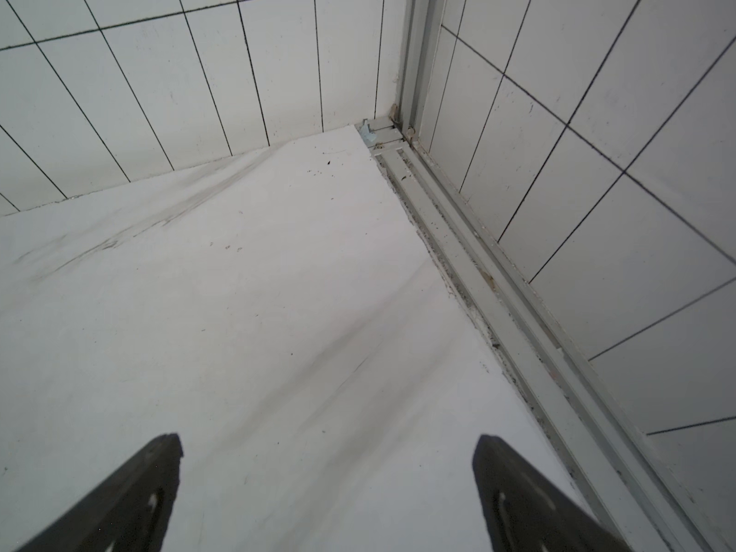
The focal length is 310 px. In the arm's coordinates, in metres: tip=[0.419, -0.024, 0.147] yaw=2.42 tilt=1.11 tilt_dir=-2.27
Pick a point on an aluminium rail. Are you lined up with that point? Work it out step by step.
Aluminium rail: pixel (495, 296)
Where the gripper would land, going straight down: (340, 489)
Error right in the image ≈ 0.137 m
Error up in the image ≈ 0.133 m
Image right, in the arm's axes = (cos(yaw), sin(yaw)) = (cos(2.42), sin(2.42)) = (-0.751, 0.661)
Image up, in the arm's axes = (-sin(yaw), cos(yaw)) = (-0.661, -0.751)
Move = error right × image right + error up × image up = 0.137 × (-0.751, 0.661) + 0.133 × (-0.661, -0.751) = (-0.191, -0.009) m
Target = tip + move = (0.419, -0.024) + (-0.191, -0.009) = (0.228, -0.033) m
Length of the move = √((-0.191)² + (-0.009)²) = 0.191 m
Lined up (within 0.02 m)? 0.191 ≥ 0.02, so no
